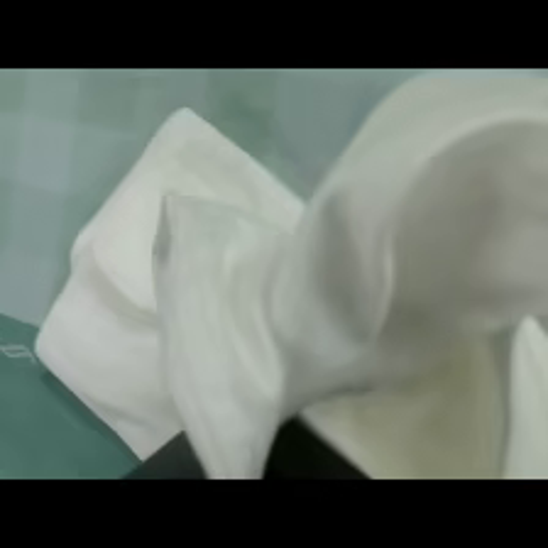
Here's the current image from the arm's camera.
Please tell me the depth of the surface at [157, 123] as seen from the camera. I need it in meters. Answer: 0.304 meters from the camera.
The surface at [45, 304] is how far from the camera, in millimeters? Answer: Looks like 339 millimeters.
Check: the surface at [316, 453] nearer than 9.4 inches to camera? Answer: yes
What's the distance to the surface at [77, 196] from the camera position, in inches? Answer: That's 13.0 inches.
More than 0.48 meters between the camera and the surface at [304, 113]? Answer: no
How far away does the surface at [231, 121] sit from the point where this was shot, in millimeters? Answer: Roughly 289 millimeters from the viewpoint.
